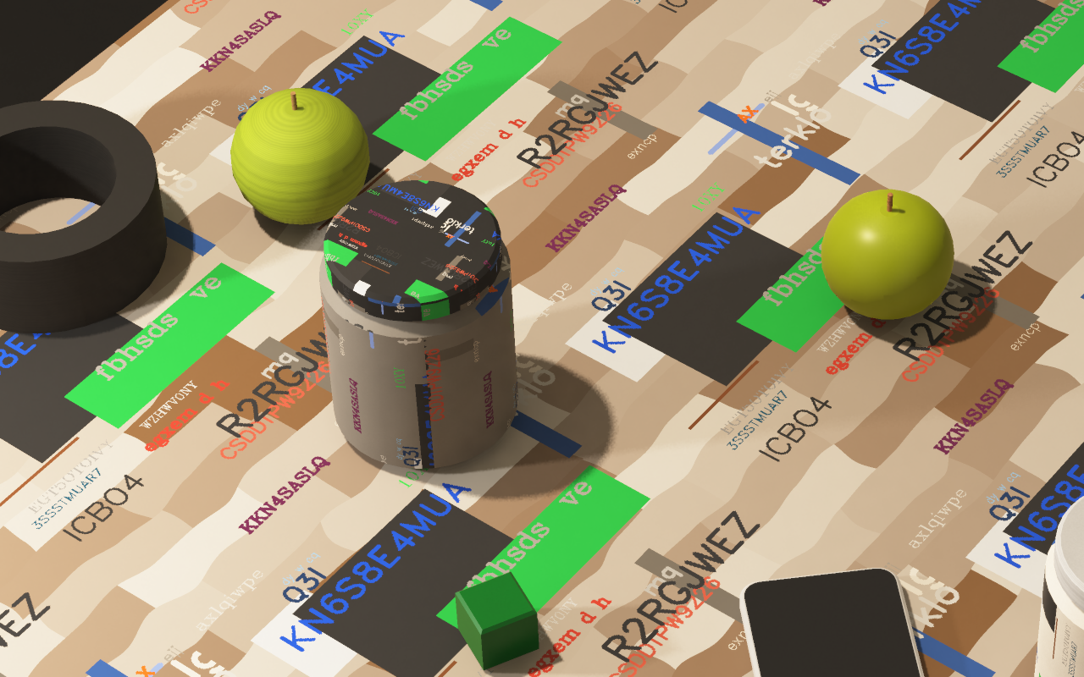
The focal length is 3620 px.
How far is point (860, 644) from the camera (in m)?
1.576
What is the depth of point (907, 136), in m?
1.815
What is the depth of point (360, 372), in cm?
162.7
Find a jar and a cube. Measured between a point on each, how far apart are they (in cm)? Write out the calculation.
Jar: pixel (419, 324), depth ≈ 159.9 cm
Cube: pixel (497, 620), depth ≈ 156.8 cm
Offset in the image plane ≈ 13.3 cm
Depth offset = 159.9 - 156.8 = 3.1 cm
Distance = sqrt(offset in the image plane^2 + depth offset^2) = sqrt(13.3^2 + 3.1^2) = 13.7 cm
